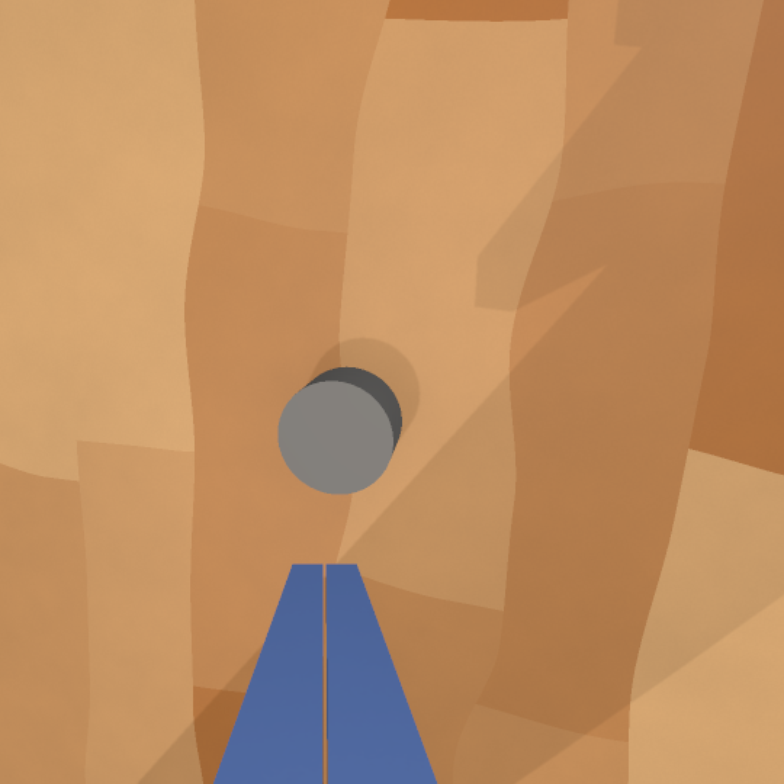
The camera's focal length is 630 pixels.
Alignment to the spot at pixel column 188, row 696, two components please: lateral and vertical.
A. left: 2 inches and up: 5 inches
B. right: 2 inches and down: 5 inches
C. right: 2 inches and up: 5 inches
D. left: 2 inches and down: 5 inches

D

up or down in the cam view to aim at the spot at pixel column 38, row 282
A. down
B. up

B

Please give the three-axis offset from the jaws to the cylinder. Measure in inches. Round it.

right: 0 inches, up: 0 inches and forward: 3 inches

From the fingertips, how far forward (along the gripper axis) is the spot at pixel column 38, row 282?
A. 8 inches
B. 4 inches
C. 6 inches

C

